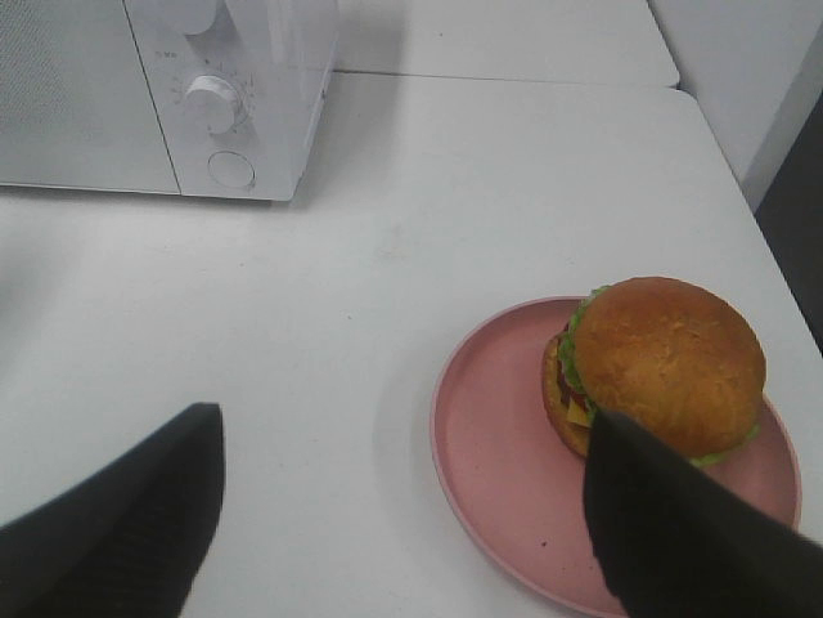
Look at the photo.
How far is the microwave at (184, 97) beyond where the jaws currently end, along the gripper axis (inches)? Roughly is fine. Depth-wise, along the approach, the microwave at (184, 97) lies in front of the fingers by 15 inches.
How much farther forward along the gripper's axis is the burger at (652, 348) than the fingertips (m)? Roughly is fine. The along-axis distance from the fingertips to the burger at (652, 348) works out to 0.19 metres.
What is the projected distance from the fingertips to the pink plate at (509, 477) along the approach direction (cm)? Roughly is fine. The fingertips would draw level with the pink plate at (509, 477) after a forward move of 21 centimetres.
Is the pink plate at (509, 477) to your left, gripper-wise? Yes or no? No
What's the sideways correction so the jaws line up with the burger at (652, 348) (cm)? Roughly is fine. Lining my fingers up with the burger at (652, 348) takes a sideways move of 13 centimetres right.
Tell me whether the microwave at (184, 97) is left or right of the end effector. Measured against the claw, the microwave at (184, 97) lies left.
